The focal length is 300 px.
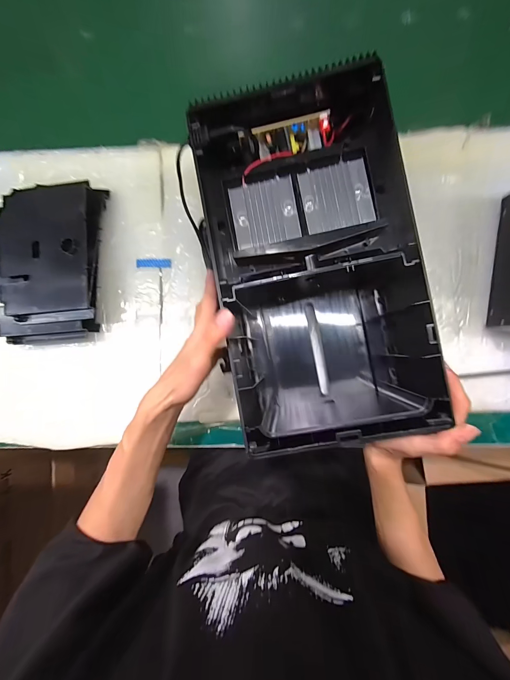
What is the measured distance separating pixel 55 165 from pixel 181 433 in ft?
1.412

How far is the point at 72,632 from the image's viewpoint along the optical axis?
0.730 feet

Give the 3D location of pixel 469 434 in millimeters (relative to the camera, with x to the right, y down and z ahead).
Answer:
(180, 80, 254)

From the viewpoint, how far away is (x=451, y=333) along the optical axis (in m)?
0.421

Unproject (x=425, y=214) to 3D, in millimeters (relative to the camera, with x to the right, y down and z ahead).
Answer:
(238, -175, 420)

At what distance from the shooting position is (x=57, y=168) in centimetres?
43.7

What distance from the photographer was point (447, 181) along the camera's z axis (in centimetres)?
41.8

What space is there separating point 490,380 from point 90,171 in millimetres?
636

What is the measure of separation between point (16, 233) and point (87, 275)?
0.388ft

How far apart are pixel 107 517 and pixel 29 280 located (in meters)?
0.308

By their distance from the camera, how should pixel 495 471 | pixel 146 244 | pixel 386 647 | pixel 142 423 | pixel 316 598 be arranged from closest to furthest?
pixel 386 647
pixel 316 598
pixel 142 423
pixel 146 244
pixel 495 471

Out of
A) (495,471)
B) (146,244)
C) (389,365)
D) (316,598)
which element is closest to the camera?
(316,598)

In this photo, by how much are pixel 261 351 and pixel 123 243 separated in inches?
9.85

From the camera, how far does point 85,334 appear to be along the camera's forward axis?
0.419 metres

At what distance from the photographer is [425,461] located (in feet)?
2.447

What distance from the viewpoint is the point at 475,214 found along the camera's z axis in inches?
16.35

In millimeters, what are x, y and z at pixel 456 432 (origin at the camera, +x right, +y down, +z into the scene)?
(173, 79, 258)

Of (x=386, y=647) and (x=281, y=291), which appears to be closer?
(x=386, y=647)

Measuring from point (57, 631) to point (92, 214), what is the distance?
1.393ft

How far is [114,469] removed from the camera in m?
0.316

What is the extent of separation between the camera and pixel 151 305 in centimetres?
43.3

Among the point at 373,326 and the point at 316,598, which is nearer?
the point at 316,598
